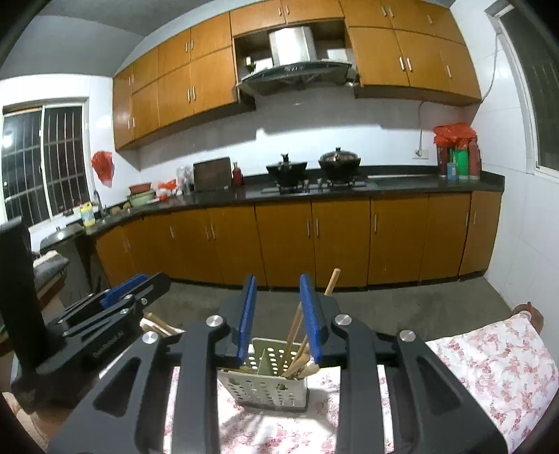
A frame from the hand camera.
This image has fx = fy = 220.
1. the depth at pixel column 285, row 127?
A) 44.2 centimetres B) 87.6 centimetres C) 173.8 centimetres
C) 173.8 centimetres
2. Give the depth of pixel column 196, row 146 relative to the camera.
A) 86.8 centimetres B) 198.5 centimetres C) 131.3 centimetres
B) 198.5 centimetres
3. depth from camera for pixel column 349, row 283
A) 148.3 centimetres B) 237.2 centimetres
A) 148.3 centimetres
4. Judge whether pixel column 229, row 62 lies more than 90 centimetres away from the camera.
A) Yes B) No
A) Yes
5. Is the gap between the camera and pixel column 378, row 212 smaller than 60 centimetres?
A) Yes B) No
B) No
